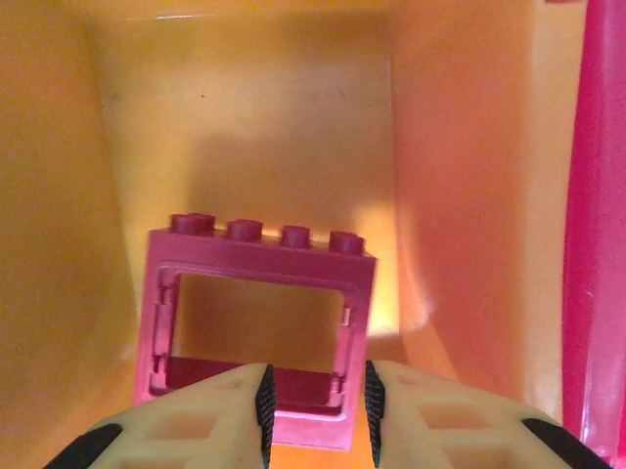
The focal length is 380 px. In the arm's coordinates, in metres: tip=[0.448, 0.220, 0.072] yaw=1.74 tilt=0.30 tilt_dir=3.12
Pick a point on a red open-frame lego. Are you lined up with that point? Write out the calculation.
Red open-frame lego: pixel (259, 249)
Going straight down, the gripper lands at: (311, 312)
Gap right in the picture ≈ -0.015 m
Gap up in the picture ≈ 0.029 m
Picture right, in the arm's axes = (cos(yaw), sin(yaw)) = (cos(1.74), sin(1.74)) = (-0.168, 0.986)
Picture up, in the arm's axes = (-sin(yaw), cos(yaw)) = (-0.986, -0.168)
Move = gap right × picture right + gap up × picture up = -0.015 × (-0.168, 0.986) + 0.029 × (-0.986, -0.168) = (-0.026, -0.020) m
Target = tip + move = (0.448, 0.220) + (-0.026, -0.020) = (0.422, 0.200) m
Distance to move = √((-0.026)² + (-0.020)²) = 0.033 m
Lined up (within 0.02 m)? 0.033 ≥ 0.02, so no
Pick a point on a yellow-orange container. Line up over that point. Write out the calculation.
Yellow-orange container: pixel (255, 117)
Going straight down, the gripper lands at: (311, 312)
Gap right in the picture ≈ -0.017 m
Gap up in the picture ≈ 0.070 m
Picture right, in the arm's axes = (cos(yaw), sin(yaw)) = (cos(1.74), sin(1.74)) = (-0.168, 0.986)
Picture up, in the arm's axes = (-sin(yaw), cos(yaw)) = (-0.986, -0.168)
Move = gap right × picture right + gap up × picture up = -0.017 × (-0.168, 0.986) + 0.070 × (-0.986, -0.168) = (-0.066, -0.029) m
Target = tip + move = (0.448, 0.220) + (-0.066, -0.029) = (0.382, 0.191) m
Distance to move = √((-0.066)² + (-0.029)²) = 0.072 m
Already lined up (within 0.02 m)? 0.072 ≥ 0.02, so no
